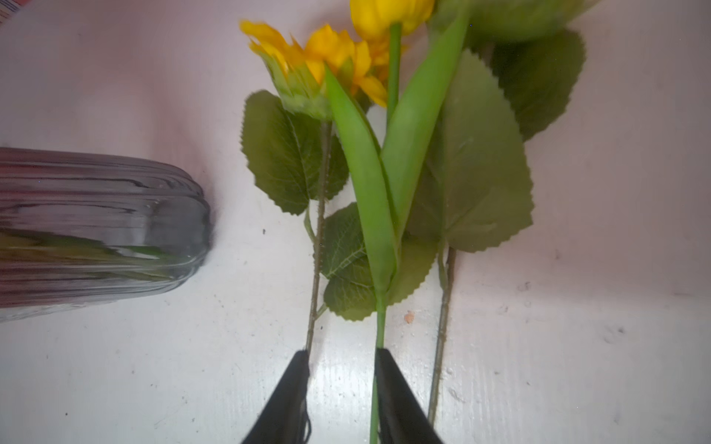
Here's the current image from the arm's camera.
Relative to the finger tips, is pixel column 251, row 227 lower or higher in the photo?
higher
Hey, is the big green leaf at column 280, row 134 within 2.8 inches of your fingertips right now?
nope
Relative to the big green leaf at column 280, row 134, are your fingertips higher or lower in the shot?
lower
